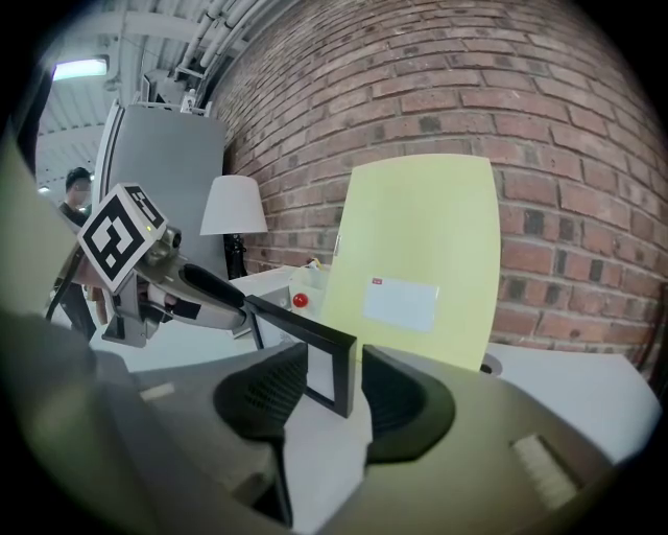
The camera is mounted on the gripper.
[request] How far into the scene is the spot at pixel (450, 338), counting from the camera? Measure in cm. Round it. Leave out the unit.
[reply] 15
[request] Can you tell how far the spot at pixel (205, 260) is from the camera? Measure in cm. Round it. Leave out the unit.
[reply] 57
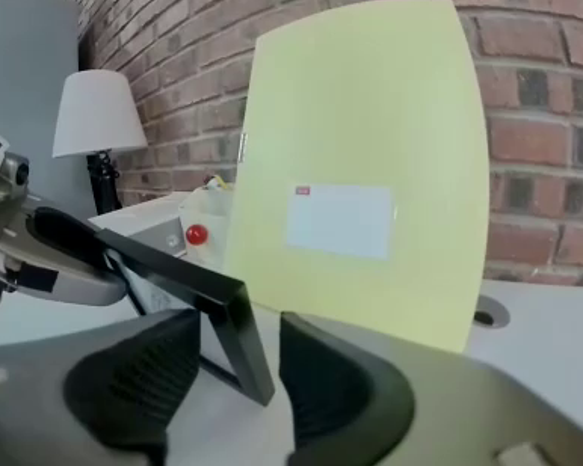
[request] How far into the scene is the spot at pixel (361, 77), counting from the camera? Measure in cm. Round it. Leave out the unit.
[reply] 18
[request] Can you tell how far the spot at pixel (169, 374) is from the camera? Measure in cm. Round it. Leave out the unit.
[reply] 7
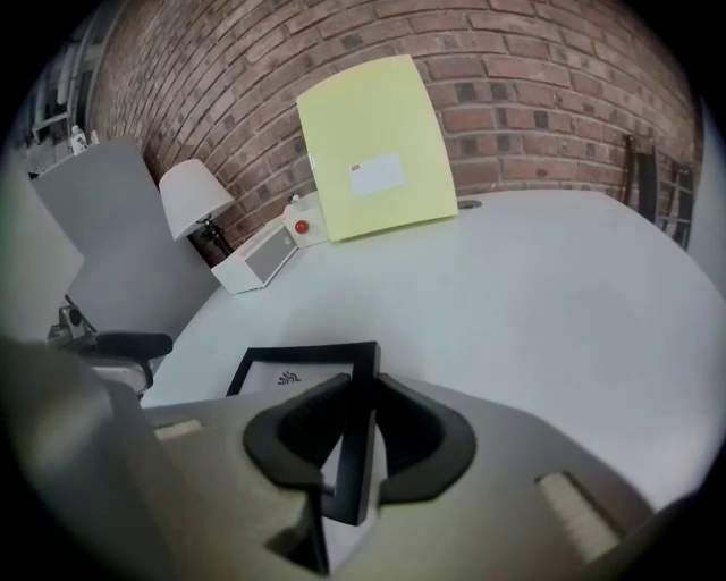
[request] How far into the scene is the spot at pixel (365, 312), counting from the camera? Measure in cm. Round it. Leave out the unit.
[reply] 18
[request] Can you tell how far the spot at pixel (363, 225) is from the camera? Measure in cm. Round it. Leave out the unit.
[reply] 29
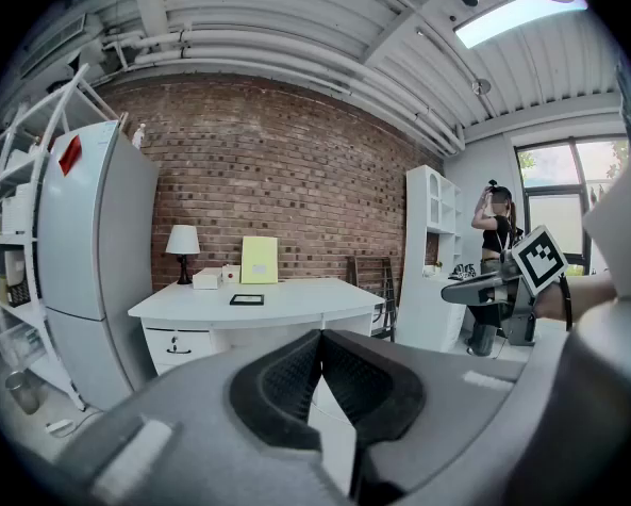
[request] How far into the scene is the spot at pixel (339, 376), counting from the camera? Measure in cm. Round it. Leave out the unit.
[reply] 9
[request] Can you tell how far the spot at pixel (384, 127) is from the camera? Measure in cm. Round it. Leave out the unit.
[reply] 151
